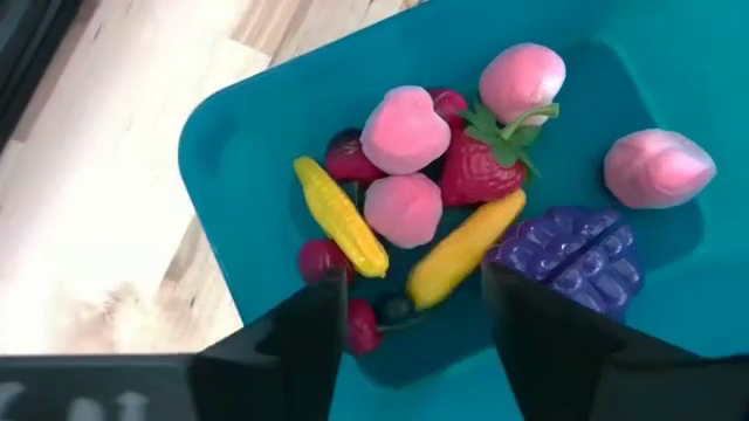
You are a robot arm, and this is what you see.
Question: To look directly at the tupperware, should a person sharing the camera's viewpoint turn right or left?
Answer: left

Question: If a push sent the tupperware sliding toward the strawberry at (x=482, y=171), which direction would it head from the camera's viewpoint, left or right?
Answer: right

